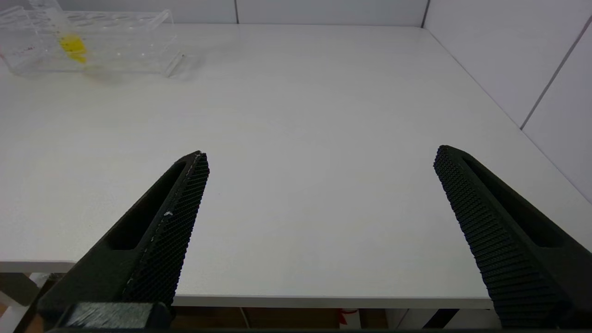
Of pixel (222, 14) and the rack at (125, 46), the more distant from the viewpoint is pixel (222, 14).
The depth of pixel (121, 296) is 6.5 cm.
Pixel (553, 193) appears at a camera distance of 31.0 cm.
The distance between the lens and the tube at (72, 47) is 46.7 cm.
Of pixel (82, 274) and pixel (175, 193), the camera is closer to pixel (82, 274).
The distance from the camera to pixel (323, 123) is 40.2 cm.
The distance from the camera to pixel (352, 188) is 31.9 cm.
